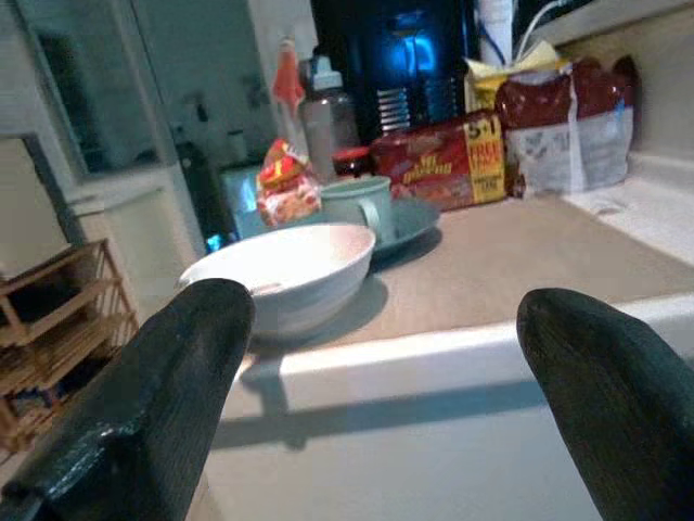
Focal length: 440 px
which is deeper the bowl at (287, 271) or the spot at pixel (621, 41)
spot at pixel (621, 41)
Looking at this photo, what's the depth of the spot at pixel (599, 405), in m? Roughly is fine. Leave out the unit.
0.07
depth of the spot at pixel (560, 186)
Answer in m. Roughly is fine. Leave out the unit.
0.58
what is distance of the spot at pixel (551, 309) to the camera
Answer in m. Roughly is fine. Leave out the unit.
0.09
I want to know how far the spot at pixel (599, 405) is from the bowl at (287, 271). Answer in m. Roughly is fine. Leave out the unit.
0.36
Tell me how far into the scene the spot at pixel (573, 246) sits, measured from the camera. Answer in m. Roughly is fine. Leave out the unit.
0.42
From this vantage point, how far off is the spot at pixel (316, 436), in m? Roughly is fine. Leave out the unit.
0.35
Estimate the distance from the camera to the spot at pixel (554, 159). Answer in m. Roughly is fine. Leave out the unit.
0.58
